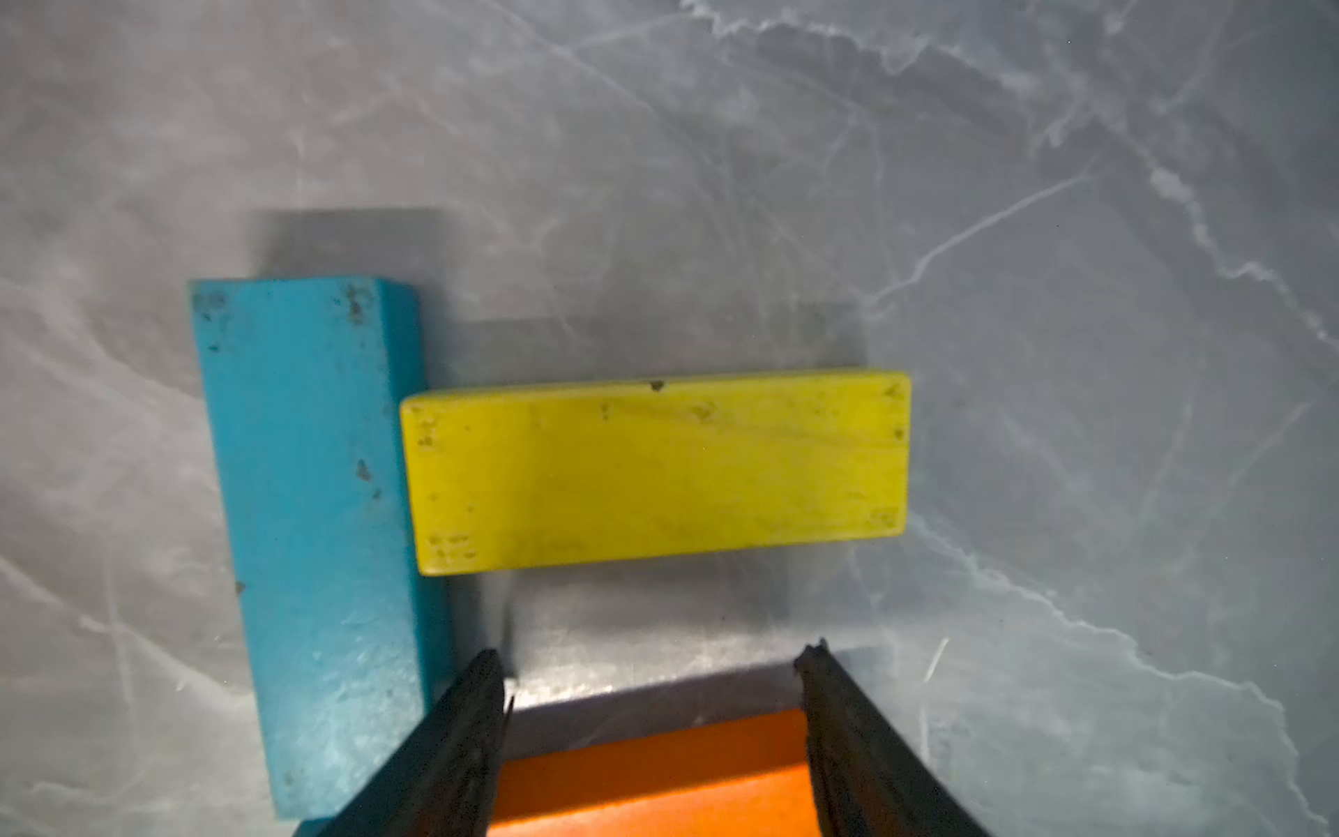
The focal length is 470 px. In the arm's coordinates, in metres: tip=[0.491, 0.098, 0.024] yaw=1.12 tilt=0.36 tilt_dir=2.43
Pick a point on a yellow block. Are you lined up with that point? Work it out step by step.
Yellow block: at (630, 469)
Spot straight below the gripper: (653, 647)
Gap right in the picture ~ -0.006 m
Gap up in the picture ~ 0.043 m
Picture right, in the arm's axes = (cos(yaw), sin(yaw)) = (cos(1.12), sin(1.12)) = (0.436, 0.900)
Picture up, in the arm's axes = (-sin(yaw), cos(yaw)) = (-0.900, 0.436)
Move = gap right * picture right + gap up * picture up = -0.006 * (0.436, 0.900) + 0.043 * (-0.900, 0.436) = (-0.041, 0.013) m
New position = tip + move = (0.491, 0.098) + (-0.041, 0.013) = (0.450, 0.111) m
Distance to move = sqrt((-0.041)**2 + 0.013**2) = 0.043 m
Lined up (within 0.02 m)? 0.043 >= 0.02, so no
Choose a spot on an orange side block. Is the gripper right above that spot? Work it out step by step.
Orange side block: at (722, 777)
Spot straight below the gripper: (653, 647)
Gap right in the picture ~ 0.014 m
Gap up in the picture ~ -0.020 m
Picture right, in the arm's axes = (cos(yaw), sin(yaw)) = (cos(1.12), sin(1.12)) = (0.436, 0.900)
Picture up, in the arm's axes = (-sin(yaw), cos(yaw)) = (-0.900, 0.436)
Move = gap right * picture right + gap up * picture up = 0.014 * (0.436, 0.900) + (-0.020) * (-0.900, 0.436) = (0.024, 0.004) m
New position = tip + move = (0.491, 0.098) + (0.024, 0.004) = (0.515, 0.102) m
Distance to move = sqrt(0.024**2 + 0.004**2) = 0.024 m
Lined up (within 0.02 m)? 0.024 >= 0.02, so no
